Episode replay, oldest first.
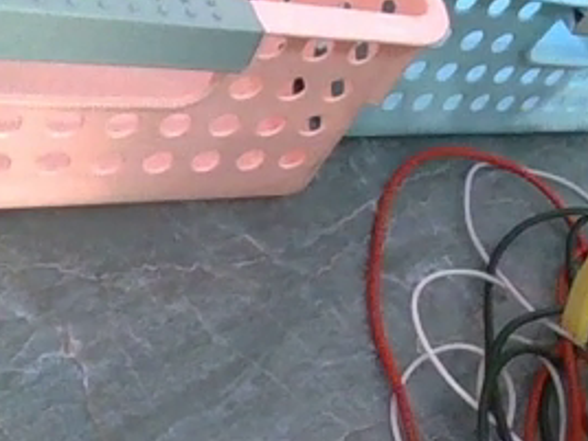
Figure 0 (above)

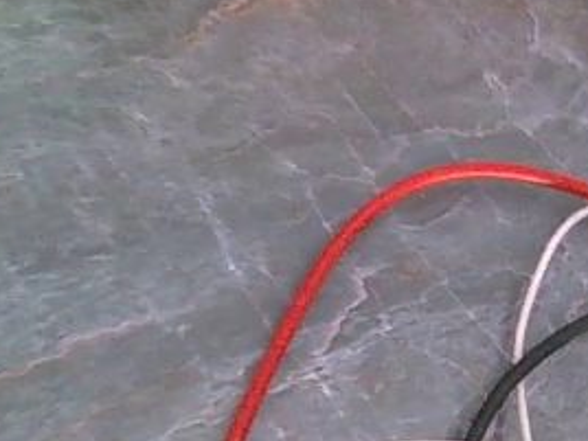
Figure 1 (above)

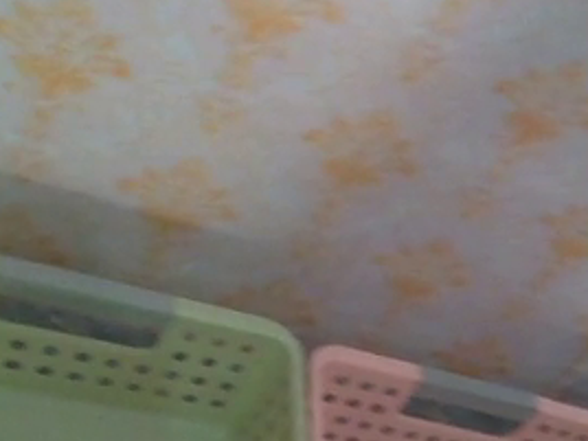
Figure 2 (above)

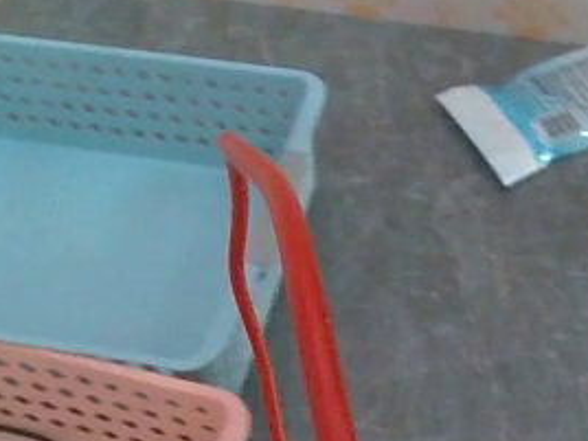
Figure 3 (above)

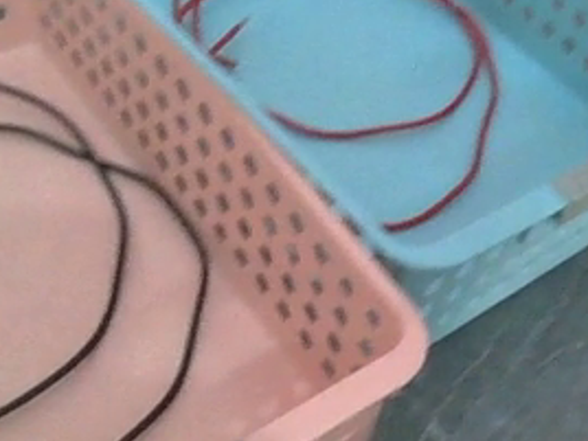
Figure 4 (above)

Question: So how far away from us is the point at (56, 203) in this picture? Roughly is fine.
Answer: The estimated depth of the point at (56, 203) from the camera is 38 cm.

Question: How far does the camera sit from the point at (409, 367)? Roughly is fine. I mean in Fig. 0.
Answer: The point at (409, 367) lies at roughly 27 cm from the camera.

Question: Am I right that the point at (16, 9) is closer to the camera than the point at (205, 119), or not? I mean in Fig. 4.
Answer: nope

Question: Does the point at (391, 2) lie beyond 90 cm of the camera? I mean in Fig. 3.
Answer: nope

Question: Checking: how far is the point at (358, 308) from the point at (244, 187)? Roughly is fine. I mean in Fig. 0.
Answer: Taking depth into account, the point at (358, 308) and the point at (244, 187) are 5 cm apart.

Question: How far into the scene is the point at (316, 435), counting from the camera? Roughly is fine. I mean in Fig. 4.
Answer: Relative to the camera, the point at (316, 435) sits at a depth of 22 cm.

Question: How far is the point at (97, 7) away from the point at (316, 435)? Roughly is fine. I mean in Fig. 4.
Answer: The estimated distance from the point at (316, 435) to the point at (97, 7) is 22 cm.

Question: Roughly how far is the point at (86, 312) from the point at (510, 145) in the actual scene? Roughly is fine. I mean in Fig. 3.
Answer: The vector from the point at (86, 312) to the point at (510, 145) has a length of 28 cm.

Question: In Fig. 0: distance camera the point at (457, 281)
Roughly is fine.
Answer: From the lens, the point at (457, 281) is about 30 cm away.

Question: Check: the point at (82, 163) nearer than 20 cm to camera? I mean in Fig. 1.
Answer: yep

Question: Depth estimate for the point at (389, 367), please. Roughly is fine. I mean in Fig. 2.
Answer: From where the picture was taken, the point at (389, 367) is about 45 cm away.

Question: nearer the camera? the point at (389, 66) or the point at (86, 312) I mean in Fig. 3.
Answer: Between the point at (389, 66) and the point at (86, 312), the one that comes first in depth is the point at (86, 312).

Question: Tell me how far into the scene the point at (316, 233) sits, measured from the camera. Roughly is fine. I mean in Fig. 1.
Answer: The range from the camera to the point at (316, 233) is 17 cm.

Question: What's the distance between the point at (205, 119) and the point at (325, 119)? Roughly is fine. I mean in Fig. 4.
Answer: From the point at (205, 119) to the point at (325, 119) it is 11 cm.

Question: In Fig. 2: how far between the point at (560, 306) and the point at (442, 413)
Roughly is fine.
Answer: The 3D distance between the point at (560, 306) and the point at (442, 413) comes to 11 cm.

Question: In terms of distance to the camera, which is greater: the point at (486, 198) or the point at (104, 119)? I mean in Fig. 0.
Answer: Between the point at (486, 198) and the point at (104, 119), the one lying at greater depth is the point at (486, 198).

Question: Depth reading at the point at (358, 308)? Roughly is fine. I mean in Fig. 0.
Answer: Along the camera's viewing axis, the point at (358, 308) is 28 cm out.

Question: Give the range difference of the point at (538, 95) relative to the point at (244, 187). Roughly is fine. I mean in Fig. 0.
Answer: Depth-wise, the point at (538, 95) exceeds the point at (244, 187) by 7 cm.

